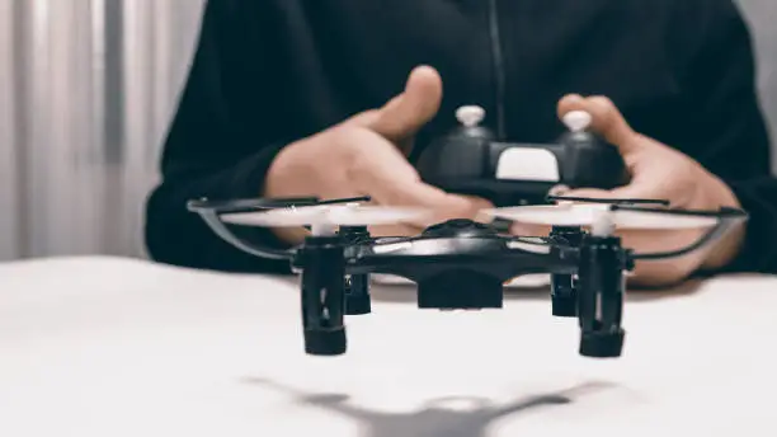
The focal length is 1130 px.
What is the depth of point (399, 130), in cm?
67.3
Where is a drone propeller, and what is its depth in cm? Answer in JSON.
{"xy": [604, 214], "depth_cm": 36.9}
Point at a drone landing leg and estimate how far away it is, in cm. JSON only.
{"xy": [601, 296], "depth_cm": 36.0}
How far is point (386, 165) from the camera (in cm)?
64.4
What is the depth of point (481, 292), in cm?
36.5
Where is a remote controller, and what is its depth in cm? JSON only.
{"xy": [521, 161], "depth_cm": 58.6}
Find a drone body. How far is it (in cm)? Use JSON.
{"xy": [474, 245], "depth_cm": 37.4}
